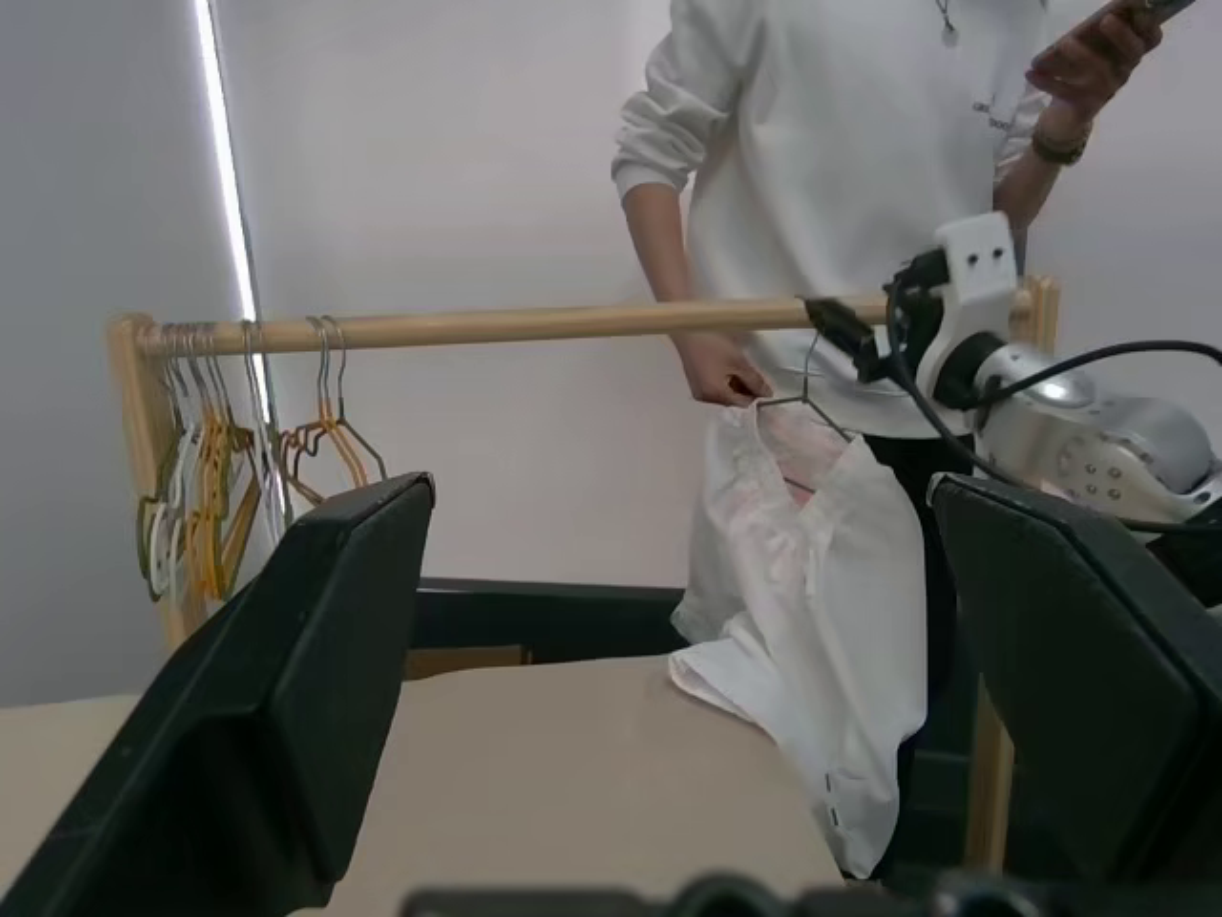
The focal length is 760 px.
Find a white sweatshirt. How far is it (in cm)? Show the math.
Position in the image: (837, 128)
Edge pixels: (619, 149), (1022, 149)
Span in pixels = 1022 - 619 = 403 px
Real span ~ 47.1 cm
Distance from the camera = focal length * real span / span in pixels = 760 * 47.1 / 403 = 88.8 cm
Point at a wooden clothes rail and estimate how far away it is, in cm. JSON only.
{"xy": [138, 342], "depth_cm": 62.0}
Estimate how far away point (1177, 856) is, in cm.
6.3
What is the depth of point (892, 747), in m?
0.57
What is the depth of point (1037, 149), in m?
0.84
